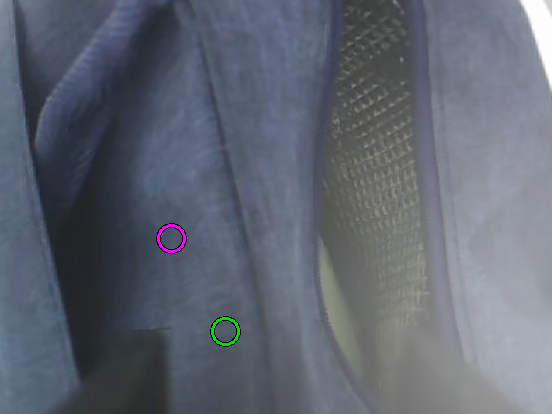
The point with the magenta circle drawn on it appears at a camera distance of 4.4 inches.
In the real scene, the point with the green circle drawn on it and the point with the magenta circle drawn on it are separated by 0.7 inches, point to point.
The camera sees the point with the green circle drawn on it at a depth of 4.3 inches.
